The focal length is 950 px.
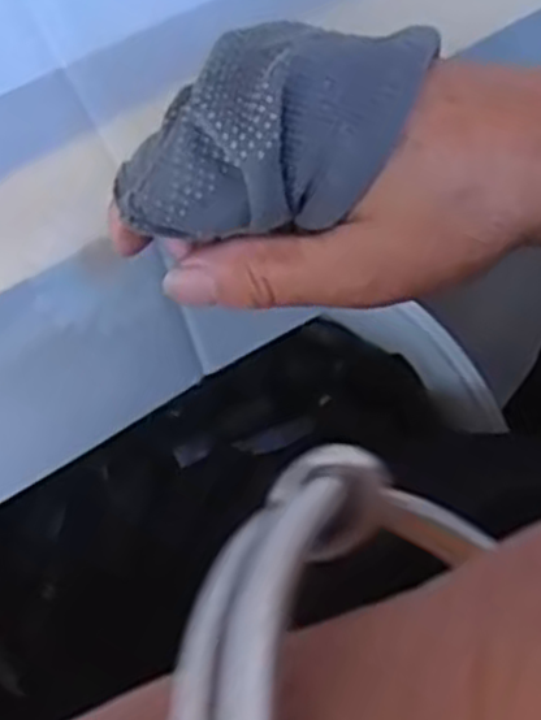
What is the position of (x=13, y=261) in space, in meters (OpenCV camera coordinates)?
(-0.083, -0.032, 0.301)

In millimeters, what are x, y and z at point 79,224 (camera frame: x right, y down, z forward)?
(-62, -44, 306)

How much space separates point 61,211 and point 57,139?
0.026 meters

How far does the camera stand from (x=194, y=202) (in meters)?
0.242

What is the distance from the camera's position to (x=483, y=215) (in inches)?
9.91

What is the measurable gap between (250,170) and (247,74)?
3.2 centimetres

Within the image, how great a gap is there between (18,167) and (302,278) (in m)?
0.114

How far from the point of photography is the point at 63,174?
0.310 metres

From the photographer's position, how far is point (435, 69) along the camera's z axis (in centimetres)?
25.4

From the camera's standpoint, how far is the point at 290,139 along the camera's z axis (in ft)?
0.787

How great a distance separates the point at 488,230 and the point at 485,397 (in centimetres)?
25.8

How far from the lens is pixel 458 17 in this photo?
1.094 feet

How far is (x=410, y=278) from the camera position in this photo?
255 millimetres

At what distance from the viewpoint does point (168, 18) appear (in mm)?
325

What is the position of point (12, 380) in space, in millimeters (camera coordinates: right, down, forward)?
(-86, 7, 313)

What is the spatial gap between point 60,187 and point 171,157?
8.3 cm

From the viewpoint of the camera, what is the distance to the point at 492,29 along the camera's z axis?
1.103 ft

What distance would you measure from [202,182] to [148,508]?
30.1 cm
